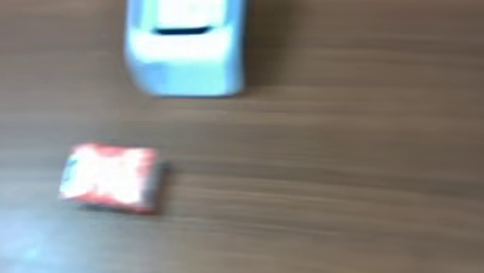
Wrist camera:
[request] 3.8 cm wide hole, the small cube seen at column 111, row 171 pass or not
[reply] no
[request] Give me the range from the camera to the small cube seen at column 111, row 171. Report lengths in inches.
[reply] Roughly 17.6 in.
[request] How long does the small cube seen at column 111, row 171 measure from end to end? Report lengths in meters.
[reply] Around 0.085 m, longest side.
